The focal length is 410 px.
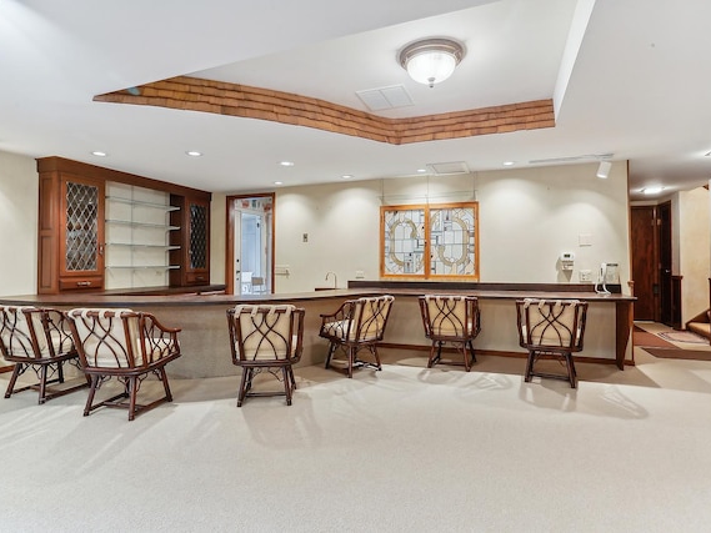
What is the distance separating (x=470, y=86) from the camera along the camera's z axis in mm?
3202

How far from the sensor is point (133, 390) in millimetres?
3051

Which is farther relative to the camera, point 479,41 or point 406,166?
point 406,166

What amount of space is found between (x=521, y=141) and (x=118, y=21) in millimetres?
3315

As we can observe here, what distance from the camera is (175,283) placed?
21.2 feet

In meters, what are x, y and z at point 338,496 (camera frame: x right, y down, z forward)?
(-0.08, 1.14, 2.04)

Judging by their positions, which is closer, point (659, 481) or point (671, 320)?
point (659, 481)

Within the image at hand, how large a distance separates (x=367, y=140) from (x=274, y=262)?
3.10 meters

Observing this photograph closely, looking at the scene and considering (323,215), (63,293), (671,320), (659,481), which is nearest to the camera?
(659,481)

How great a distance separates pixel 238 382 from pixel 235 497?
197 centimetres

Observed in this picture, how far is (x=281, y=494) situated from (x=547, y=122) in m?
3.39

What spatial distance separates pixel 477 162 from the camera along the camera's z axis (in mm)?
4799

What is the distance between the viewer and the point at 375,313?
13.5 feet

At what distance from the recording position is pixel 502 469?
2266 mm

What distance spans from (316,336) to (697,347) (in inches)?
203

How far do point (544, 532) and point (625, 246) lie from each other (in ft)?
13.1

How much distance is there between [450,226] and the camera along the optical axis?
5.44 meters

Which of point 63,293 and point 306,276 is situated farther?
point 306,276

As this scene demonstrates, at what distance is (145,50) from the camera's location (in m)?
2.33

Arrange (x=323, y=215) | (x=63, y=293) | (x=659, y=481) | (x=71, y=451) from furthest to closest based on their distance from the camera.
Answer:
(x=323, y=215) > (x=63, y=293) > (x=71, y=451) > (x=659, y=481)

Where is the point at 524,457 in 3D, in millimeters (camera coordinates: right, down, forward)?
(998, 1128, 2407)

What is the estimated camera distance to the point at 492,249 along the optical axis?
5237mm

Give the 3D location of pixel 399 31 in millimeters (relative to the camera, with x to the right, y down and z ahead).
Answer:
(266, -1416, 2475)
